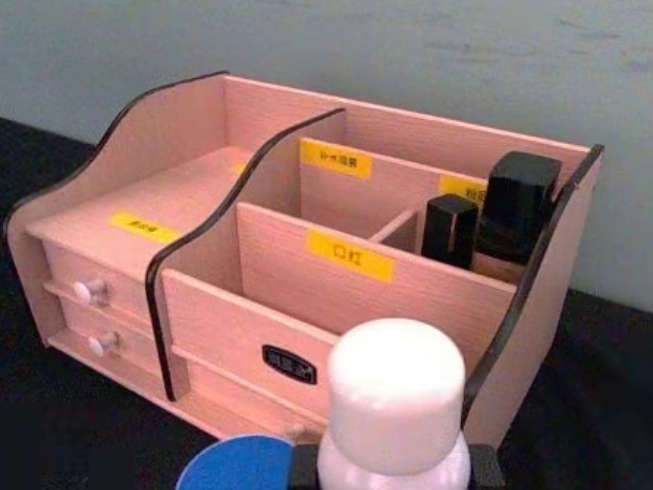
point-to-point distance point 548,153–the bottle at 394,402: 24.4 cm
